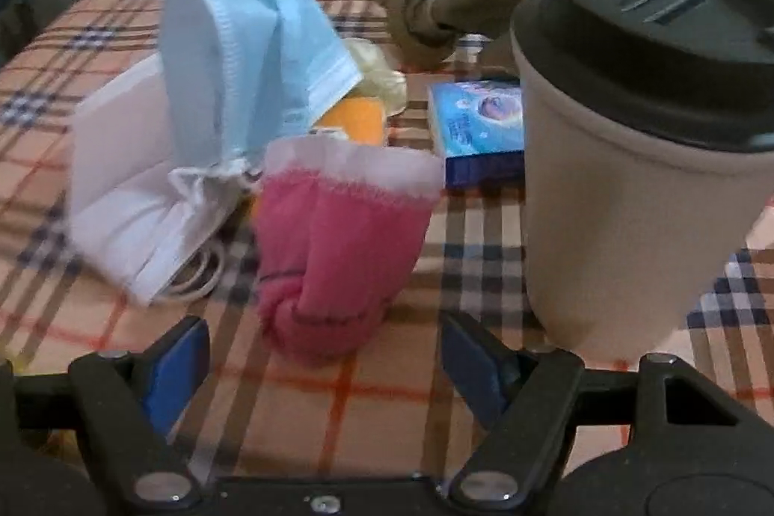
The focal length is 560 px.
- Between the black lid and the image centre, which has the smaller pixel x-coordinate, the object or the centre?
- The centre.
- Turning the picture 90 degrees clockwise into portrait, which half would hold the black lid, the bottom or top?
- Bottom.
